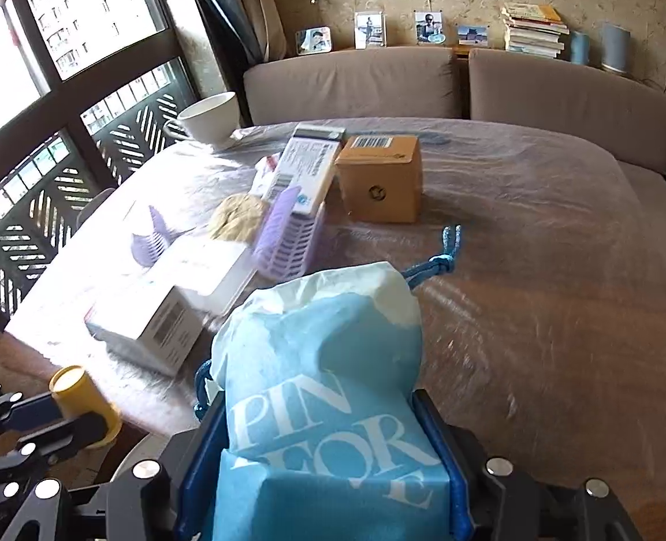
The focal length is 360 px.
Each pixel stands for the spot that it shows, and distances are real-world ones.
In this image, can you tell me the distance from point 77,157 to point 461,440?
147.8 cm

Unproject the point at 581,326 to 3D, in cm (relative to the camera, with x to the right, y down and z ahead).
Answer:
(15.5, 2.9, 18.1)

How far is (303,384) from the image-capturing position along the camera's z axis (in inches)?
3.63

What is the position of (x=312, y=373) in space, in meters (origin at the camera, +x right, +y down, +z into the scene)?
(-0.006, 0.028, 0.095)

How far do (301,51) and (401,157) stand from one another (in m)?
1.609

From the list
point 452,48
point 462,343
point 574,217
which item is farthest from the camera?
point 452,48

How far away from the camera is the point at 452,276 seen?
0.228 meters

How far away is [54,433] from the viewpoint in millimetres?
126

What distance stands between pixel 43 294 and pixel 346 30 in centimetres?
164.5

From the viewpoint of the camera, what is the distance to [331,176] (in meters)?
0.310

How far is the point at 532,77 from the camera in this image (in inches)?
41.04

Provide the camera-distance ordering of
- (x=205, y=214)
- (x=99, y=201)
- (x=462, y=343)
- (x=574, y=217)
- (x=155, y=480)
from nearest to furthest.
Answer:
1. (x=155, y=480)
2. (x=462, y=343)
3. (x=574, y=217)
4. (x=205, y=214)
5. (x=99, y=201)

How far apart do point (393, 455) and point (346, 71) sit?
1525 mm

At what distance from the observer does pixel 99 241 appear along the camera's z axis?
0.377 meters

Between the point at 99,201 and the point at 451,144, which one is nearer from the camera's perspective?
the point at 451,144

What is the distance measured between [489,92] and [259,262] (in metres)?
1.318

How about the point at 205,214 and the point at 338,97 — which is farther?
the point at 338,97

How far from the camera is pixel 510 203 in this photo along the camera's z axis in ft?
0.898

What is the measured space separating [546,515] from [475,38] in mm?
1689

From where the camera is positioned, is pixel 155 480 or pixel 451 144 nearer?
pixel 155 480

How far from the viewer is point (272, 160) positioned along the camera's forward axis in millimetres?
343

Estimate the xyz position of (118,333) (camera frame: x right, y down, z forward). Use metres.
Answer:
(-0.136, 0.036, 0.195)

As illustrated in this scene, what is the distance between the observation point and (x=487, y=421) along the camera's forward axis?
6.14 inches
